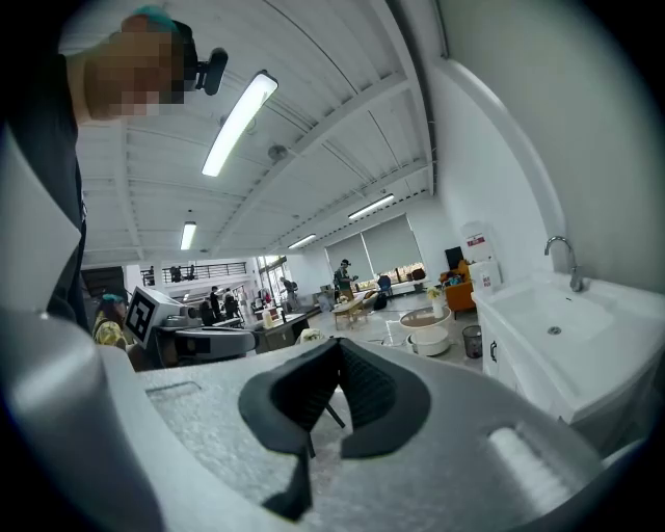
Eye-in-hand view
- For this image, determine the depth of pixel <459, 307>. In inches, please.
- Approximately 81.3 inches.
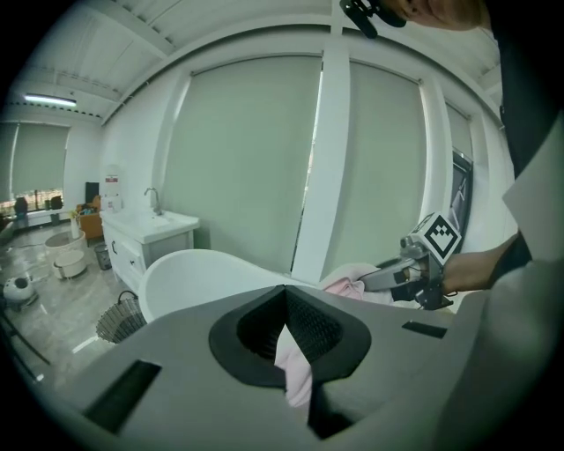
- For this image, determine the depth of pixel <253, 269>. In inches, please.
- Approximately 36.4 inches.
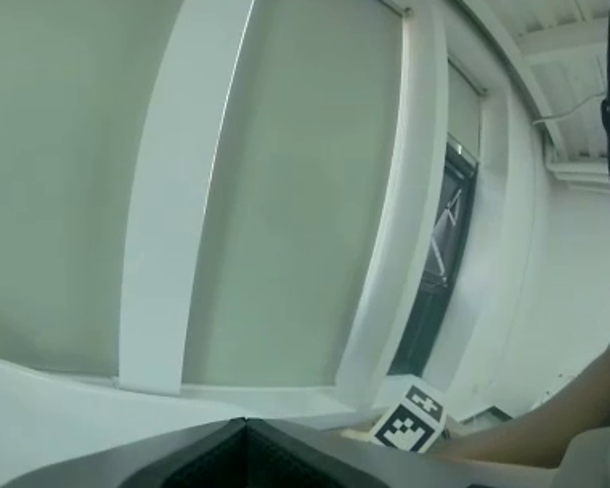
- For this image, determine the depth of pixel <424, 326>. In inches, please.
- Approximately 76.7 inches.
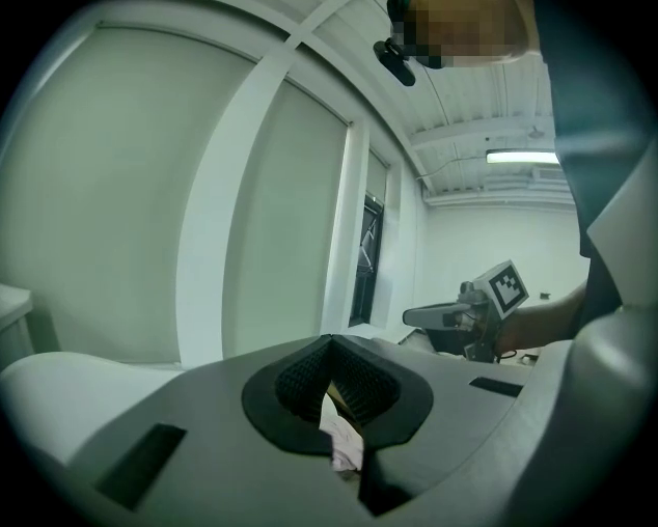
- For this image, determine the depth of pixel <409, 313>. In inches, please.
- Approximately 8.5 inches.
